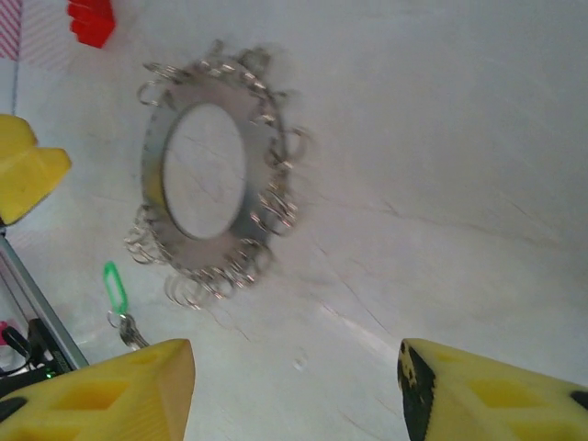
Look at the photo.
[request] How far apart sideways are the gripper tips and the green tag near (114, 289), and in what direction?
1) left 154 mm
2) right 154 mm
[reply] 1
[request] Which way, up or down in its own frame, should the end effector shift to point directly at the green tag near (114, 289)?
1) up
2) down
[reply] 2
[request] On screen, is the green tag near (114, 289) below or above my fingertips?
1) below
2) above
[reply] 2
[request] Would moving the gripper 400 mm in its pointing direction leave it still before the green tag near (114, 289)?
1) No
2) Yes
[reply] 1
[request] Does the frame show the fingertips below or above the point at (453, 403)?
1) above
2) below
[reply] 1
